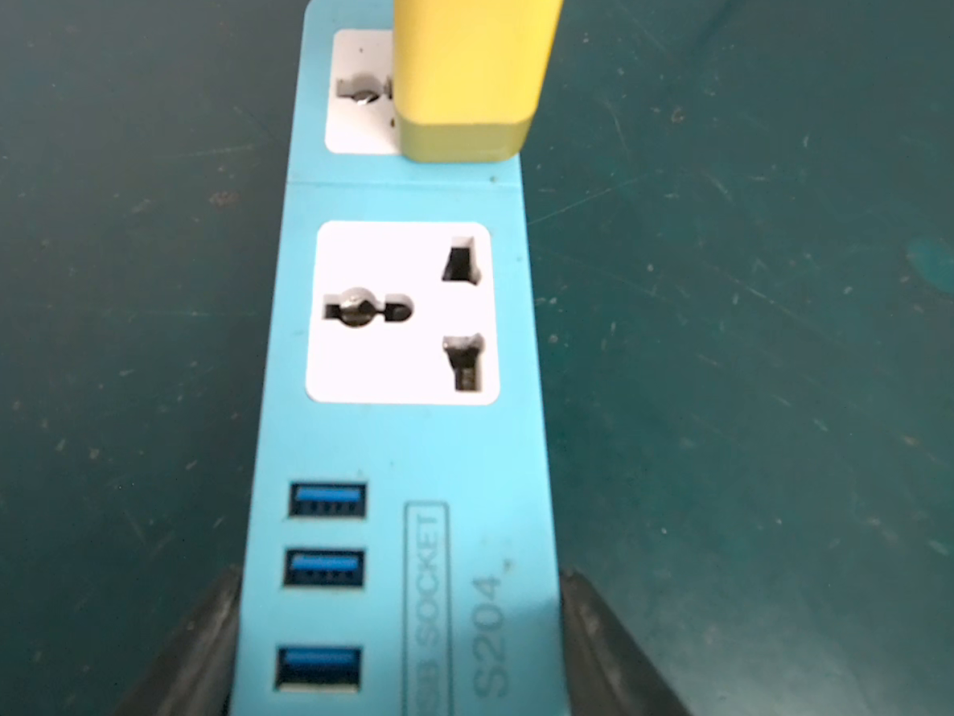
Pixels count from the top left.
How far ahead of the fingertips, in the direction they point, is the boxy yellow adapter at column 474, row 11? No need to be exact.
The boxy yellow adapter at column 474, row 11 lies ahead of the gripper tips, along the gripper axis, by 3 centimeters.
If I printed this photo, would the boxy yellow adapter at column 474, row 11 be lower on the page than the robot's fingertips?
No.
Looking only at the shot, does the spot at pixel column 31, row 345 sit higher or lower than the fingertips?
The spot at pixel column 31, row 345 is higher in the shot.
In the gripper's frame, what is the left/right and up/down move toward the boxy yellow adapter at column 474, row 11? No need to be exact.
To line the gripper up with the boxy yellow adapter at column 474, row 11 in its own frame, it should move 1 centimeter right and 9 centimeters up.
